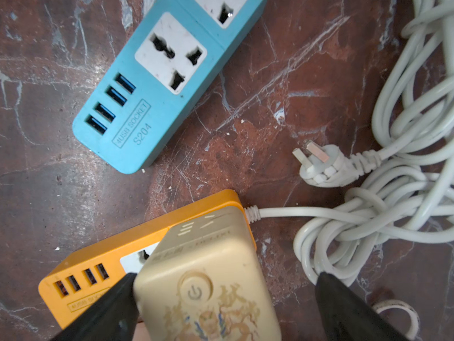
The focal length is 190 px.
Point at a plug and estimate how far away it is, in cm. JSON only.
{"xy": [328, 169], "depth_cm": 14.3}
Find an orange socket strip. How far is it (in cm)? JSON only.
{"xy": [93, 268], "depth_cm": 14.0}
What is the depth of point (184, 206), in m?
0.169
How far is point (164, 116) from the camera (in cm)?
12.7
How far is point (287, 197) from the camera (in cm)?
17.8
